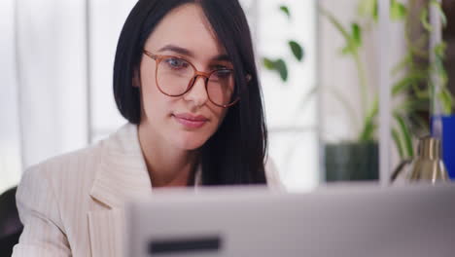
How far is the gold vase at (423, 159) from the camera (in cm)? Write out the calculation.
Edge pixels: (390, 176), (448, 176)
Real size ~ 8.2 cm
Apparent size = 448 - 390 = 58 px
Focal length ~ 970 px
Depth = focal length * real size / apparent size = 970 * 8.2 / 58 = 137.1 cm
